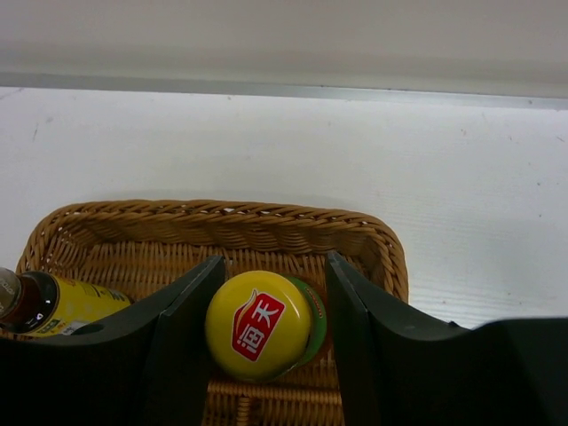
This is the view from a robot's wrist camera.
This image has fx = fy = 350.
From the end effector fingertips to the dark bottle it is 14.8 cm.
